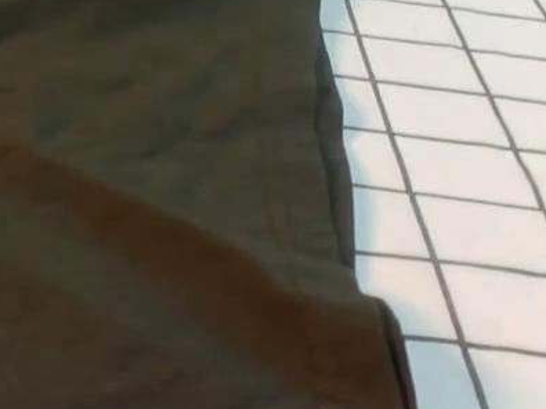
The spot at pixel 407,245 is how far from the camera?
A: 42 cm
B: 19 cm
A
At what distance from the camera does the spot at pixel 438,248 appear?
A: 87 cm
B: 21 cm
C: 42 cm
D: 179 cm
C
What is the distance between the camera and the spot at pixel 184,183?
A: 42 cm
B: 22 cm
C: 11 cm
A
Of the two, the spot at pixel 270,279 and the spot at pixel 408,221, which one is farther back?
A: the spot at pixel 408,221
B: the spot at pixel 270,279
A
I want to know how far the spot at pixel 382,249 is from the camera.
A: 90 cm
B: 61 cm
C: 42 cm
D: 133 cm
C
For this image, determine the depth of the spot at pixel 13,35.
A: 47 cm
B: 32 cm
A
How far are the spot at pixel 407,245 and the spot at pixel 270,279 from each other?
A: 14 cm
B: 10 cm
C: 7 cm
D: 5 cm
C
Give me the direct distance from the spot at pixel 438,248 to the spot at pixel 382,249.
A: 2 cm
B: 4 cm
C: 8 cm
A
